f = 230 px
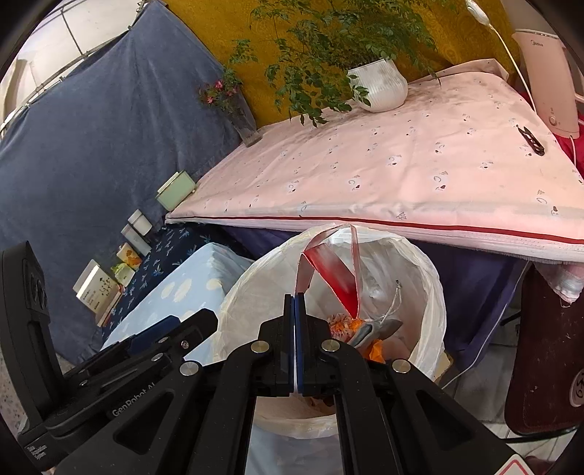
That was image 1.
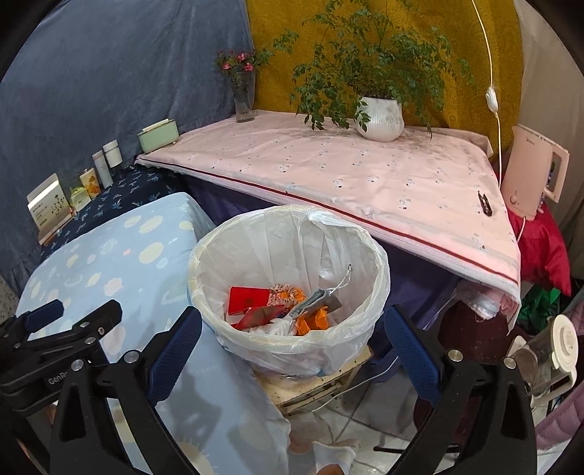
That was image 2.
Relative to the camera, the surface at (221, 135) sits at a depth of 78.1 cm.
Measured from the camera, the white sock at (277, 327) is 32.1 cm away.
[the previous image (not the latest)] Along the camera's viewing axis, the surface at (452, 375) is 52.0 cm out.
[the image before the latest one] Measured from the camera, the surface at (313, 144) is 50.3 cm away.
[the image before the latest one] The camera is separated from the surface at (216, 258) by 45.4 cm.
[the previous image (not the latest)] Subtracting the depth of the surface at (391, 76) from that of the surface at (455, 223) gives -22.1 cm.
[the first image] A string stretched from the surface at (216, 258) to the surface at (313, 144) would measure 34.3 cm.
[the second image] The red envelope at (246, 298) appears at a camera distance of 35.2 cm.
